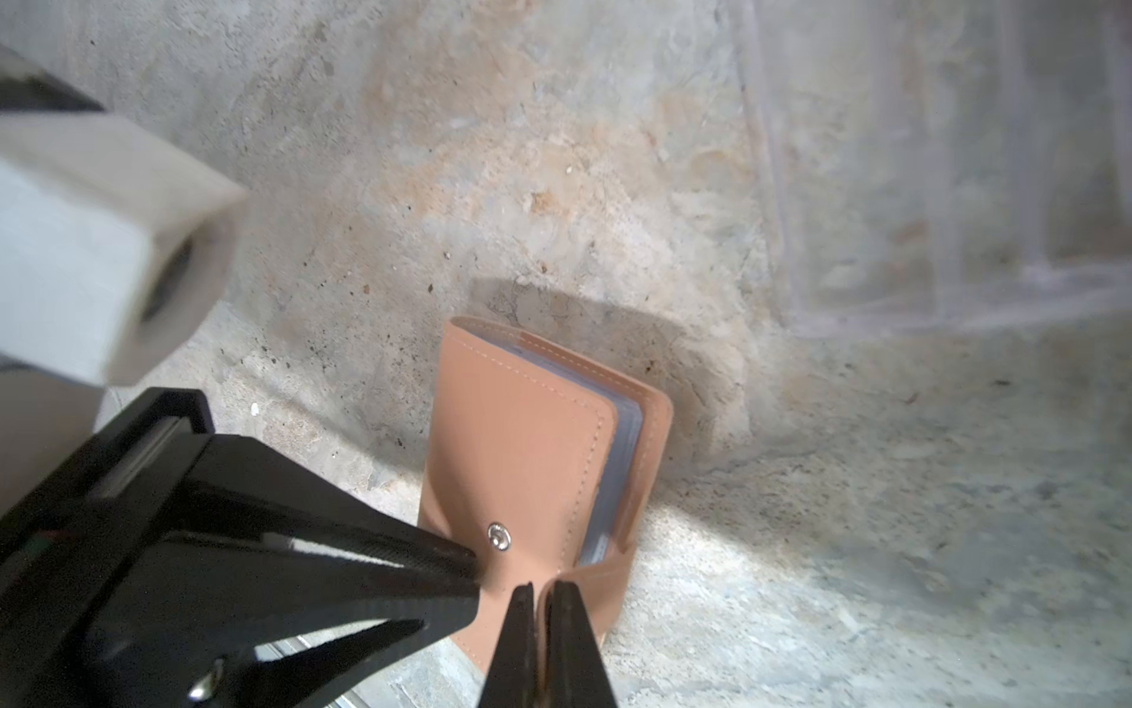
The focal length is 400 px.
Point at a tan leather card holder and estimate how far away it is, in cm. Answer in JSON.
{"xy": [520, 436], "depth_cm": 11.3}
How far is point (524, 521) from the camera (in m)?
0.117
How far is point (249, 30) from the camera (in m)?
0.178
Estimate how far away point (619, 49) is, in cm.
11.1
